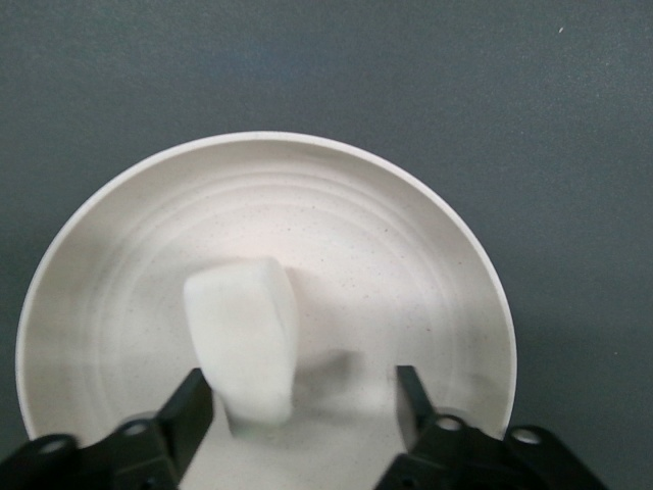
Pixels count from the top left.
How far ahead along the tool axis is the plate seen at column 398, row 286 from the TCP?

about 0.015 m

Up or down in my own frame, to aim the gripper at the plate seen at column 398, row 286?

up

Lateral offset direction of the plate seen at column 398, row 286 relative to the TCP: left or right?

right

